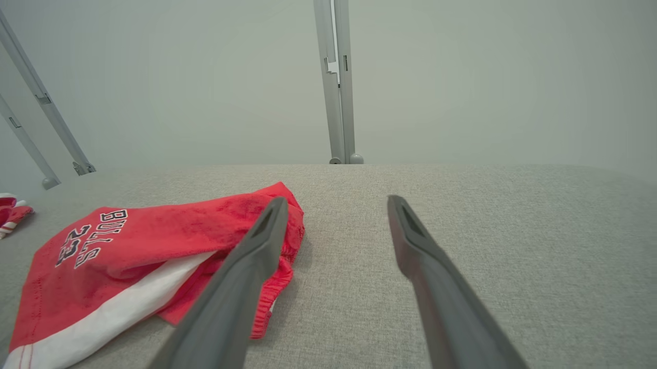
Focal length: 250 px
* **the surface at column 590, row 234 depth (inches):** 9.1
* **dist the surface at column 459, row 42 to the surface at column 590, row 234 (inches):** 18.4
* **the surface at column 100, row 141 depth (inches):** 34.9
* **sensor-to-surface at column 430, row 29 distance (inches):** 21.1
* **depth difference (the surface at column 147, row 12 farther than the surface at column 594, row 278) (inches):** 17.1
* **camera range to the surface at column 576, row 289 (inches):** 7.3
